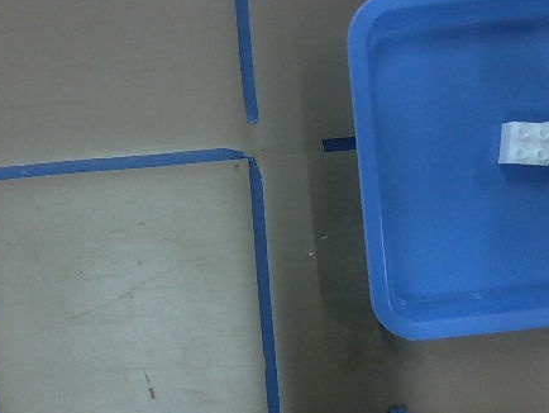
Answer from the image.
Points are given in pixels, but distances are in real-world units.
The straight-line distance between the spot at pixel (356, 127) and the spot at pixel (450, 327) is 17.1 cm.
The distance from the spot at pixel (515, 165) to the spot at pixel (63, 39) is 37.7 cm.
Along the camera's viewing axis, the spot at pixel (521, 366) is 49.5 cm out.
The estimated depth of the spot at pixel (515, 165) from the camera is 48.5 cm.
The scene depth at the spot at pixel (225, 262) is 48.3 cm.
From where the picture was taken, the spot at pixel (450, 327) is about 45.6 cm away.
The real-world distance between the spot at pixel (521, 366) and the spot at pixel (225, 262) is approximately 26.3 cm.
The camera's distance to the spot at pixel (63, 39) comes out to 46.8 cm.
